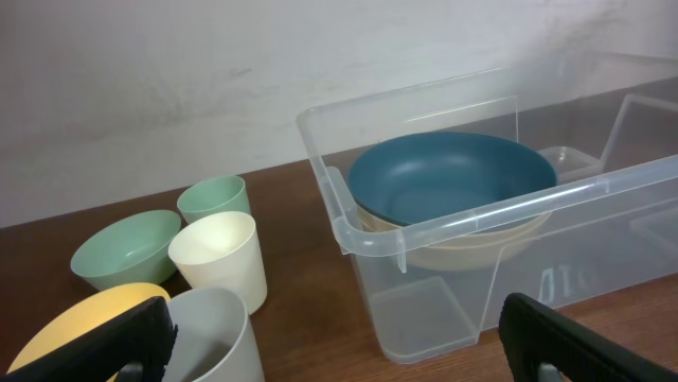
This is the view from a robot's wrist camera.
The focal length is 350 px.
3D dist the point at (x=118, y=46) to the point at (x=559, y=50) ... 29.3in.
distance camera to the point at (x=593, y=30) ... 24.4in.
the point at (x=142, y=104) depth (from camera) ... 21.5in.
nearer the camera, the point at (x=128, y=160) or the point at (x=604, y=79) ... The point at (x=604, y=79).
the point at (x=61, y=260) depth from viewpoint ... 18.5in.
